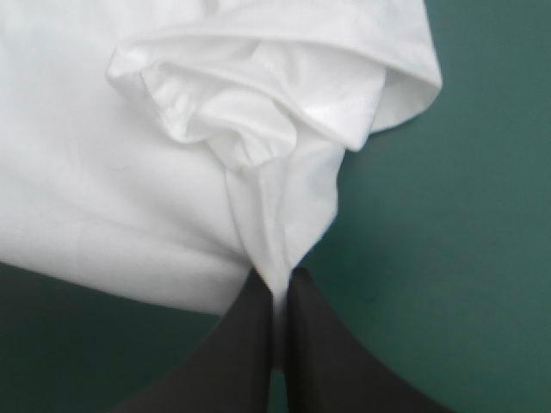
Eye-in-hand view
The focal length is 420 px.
> Distance of pixel 245,323 from camera < 40 mm?
[A] Yes
[B] No
B
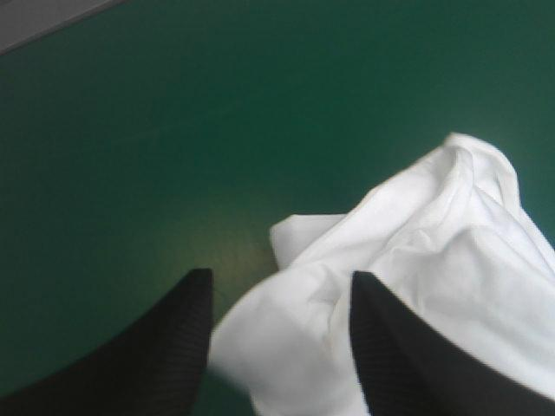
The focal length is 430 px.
> Distance of pixel 237,87 from camera < 600 mm?
[A] No
[B] Yes
B
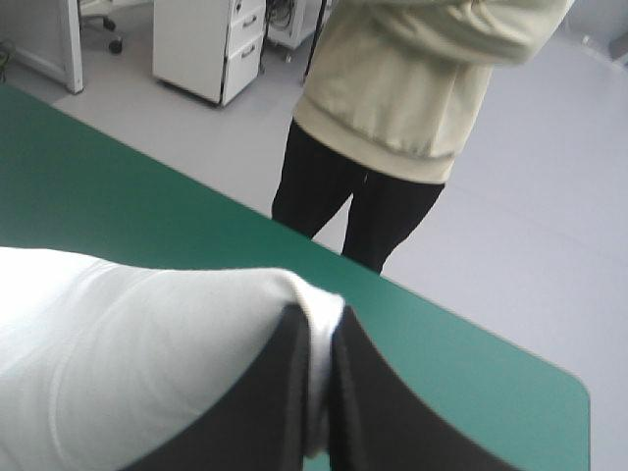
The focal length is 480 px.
> Distance of pixel 580,268 from camera < 4600 mm?
[A] Yes
[B] No
A
